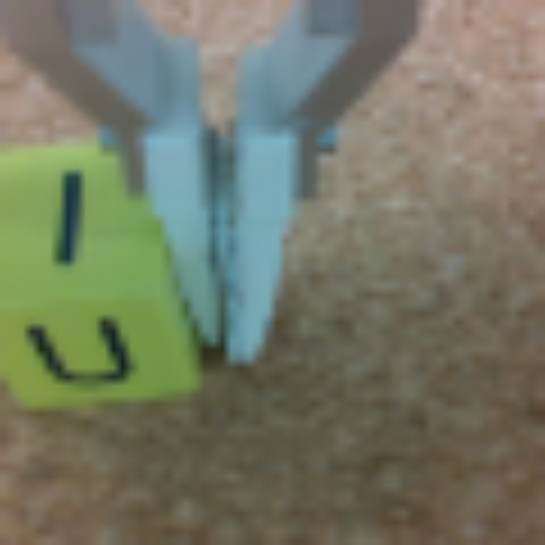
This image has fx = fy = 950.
Which has the larger depth value, point 395,168 or the yellow block seen at 104,286?
point 395,168

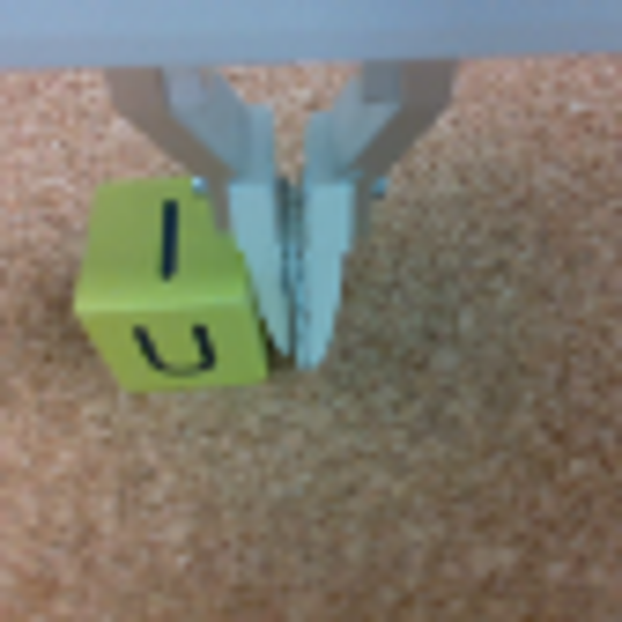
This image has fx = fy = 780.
Which has the larger depth value, the cork worktop seen at 447,485 or point 522,188?
point 522,188

